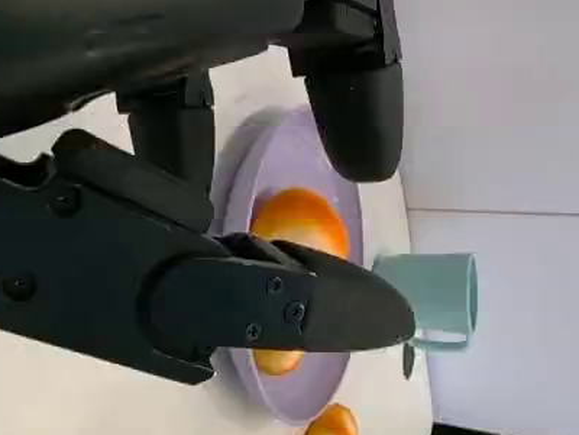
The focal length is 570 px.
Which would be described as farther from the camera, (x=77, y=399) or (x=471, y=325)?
(x=471, y=325)

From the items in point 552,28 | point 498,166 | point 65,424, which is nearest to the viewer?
point 65,424

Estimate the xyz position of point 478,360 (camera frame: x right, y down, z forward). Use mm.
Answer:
(263, 199, 799)

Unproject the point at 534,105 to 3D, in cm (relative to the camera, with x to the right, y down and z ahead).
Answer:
(25.4, -11.7, 57.4)

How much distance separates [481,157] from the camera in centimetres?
63.3

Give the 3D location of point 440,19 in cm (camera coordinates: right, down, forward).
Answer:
(15.7, -20.5, 57.2)

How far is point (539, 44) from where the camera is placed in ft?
1.774

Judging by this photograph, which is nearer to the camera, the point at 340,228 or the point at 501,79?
the point at 340,228

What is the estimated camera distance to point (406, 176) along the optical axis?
0.693 metres

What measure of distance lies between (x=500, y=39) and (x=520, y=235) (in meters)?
0.236

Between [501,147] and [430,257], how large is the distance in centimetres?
15.5

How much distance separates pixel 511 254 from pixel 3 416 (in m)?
0.605

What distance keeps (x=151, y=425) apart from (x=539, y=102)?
0.488 meters

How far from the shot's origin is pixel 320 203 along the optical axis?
353 mm

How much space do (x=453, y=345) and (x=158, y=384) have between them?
0.392 m

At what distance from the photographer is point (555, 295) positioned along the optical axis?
687 millimetres

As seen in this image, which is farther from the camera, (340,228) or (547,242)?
(547,242)

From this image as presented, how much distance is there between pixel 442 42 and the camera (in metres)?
0.584

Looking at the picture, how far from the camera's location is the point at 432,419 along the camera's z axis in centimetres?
88.0

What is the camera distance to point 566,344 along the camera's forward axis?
28.24 inches

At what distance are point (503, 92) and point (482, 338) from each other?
0.355 meters

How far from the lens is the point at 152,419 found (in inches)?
10.84

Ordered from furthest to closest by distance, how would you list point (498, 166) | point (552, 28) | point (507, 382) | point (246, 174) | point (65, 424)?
point (507, 382) > point (498, 166) > point (552, 28) > point (246, 174) > point (65, 424)
